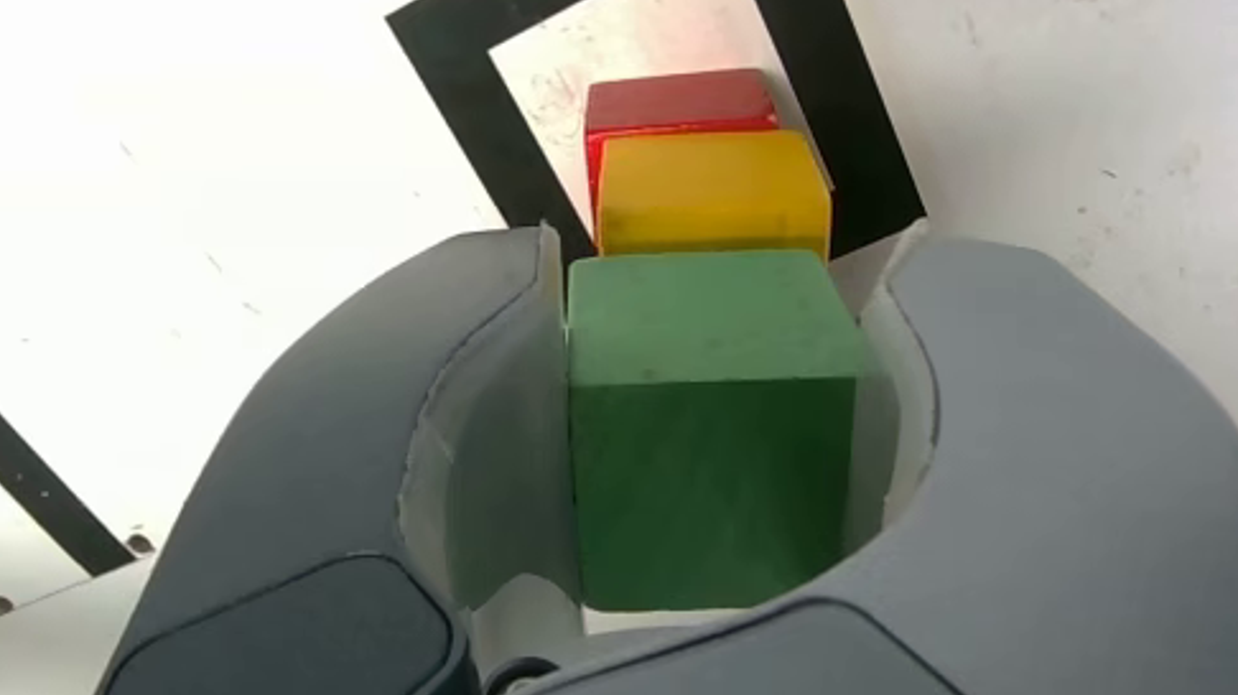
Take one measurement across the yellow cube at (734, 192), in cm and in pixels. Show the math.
True span: about 3.8 cm
Endpoints: (603, 190), (829, 195)
Apparent span = sqrt((829 - 603)^2 + (195 - 190)^2) = 226 px
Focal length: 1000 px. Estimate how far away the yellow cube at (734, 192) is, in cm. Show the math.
Depth = focal length * true span / apparent span = 1000 * 3.8 / 226 = 16.8 cm
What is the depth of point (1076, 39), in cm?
22.9
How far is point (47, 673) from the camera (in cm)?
35.7
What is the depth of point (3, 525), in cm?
32.4
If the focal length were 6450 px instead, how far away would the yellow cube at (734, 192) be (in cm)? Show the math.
Depth = focal length * true span / apparent span = 6450 * 3.8 / 226 = 108.5 cm
